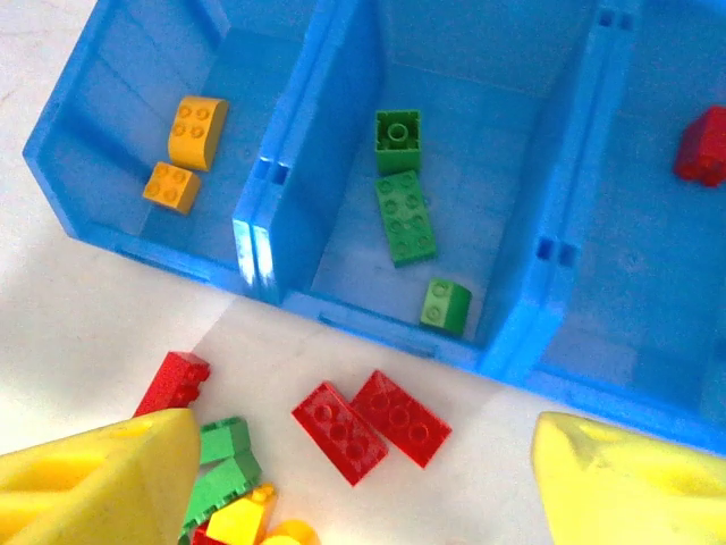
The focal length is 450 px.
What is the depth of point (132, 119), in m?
0.323
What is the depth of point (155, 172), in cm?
35.0
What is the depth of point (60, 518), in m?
0.056
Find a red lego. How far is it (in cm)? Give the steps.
Pixel: (703, 147)
Edge pixels: (699, 117), (699, 183)
Apparent span = 183 − 117 = 66 px
Physical span ≈ 4.6 cm
Depth = focal length × physical span ÷ apparent span = 450 × 4.6 ÷ 66 = 31.4 cm
